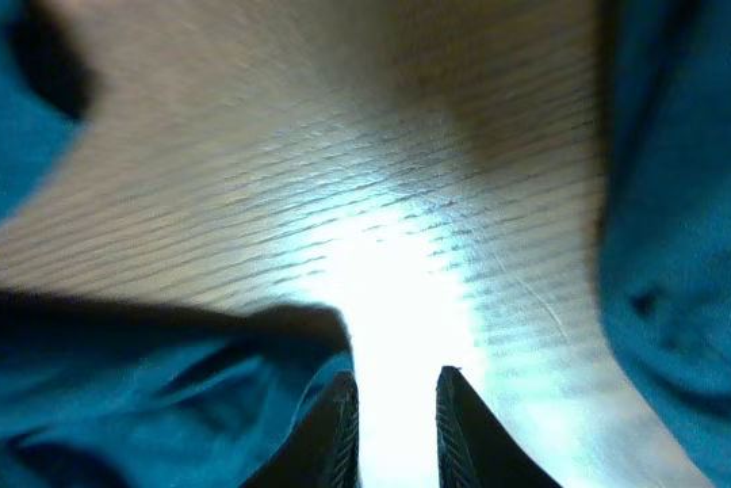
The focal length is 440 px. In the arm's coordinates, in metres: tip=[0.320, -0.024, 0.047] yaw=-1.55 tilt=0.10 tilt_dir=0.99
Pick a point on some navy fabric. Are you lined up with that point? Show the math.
Navy fabric: pixel (715, 259)
Spot straight below the gripper: (408, 284)
Error right in the image: about 0.086 m
Error up in the image: about 0.018 m
Image right, in the arm's axes = (cos(yaw), sin(yaw)) = (cos(-1.55), sin(-1.55)) = (0.021, -1.000)
Image up, in the arm's axes = (-sin(yaw), cos(yaw)) = (1.000, 0.021)
Move = error right * image right + error up * image up = 0.086 * (0.021, -1.000) + 0.018 * (1.000, 0.021) = (0.020, -0.086) m
Goal = tip + move = (0.320, -0.024) + (0.020, -0.086) = (0.340, -0.110) m
Length of the move = sqrt(0.020^2 + (-0.086)^2) = 0.088 m
Lined up (within 0.02 m)? 0.088 >= 0.02, so no
